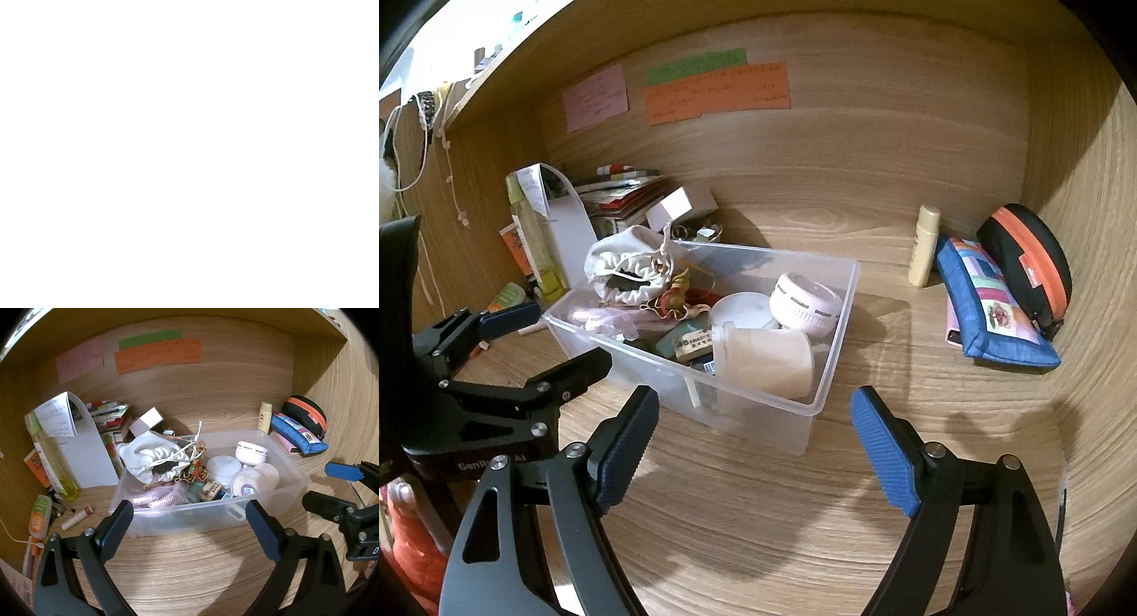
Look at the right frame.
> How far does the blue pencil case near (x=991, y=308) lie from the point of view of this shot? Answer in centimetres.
19.8 cm
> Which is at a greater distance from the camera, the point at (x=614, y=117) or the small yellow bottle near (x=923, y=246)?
the point at (x=614, y=117)
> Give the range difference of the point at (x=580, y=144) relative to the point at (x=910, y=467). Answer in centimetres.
31.3 cm
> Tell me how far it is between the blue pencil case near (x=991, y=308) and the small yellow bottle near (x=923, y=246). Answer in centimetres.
12.2 cm
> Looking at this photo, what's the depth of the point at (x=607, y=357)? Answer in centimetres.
14.7 cm
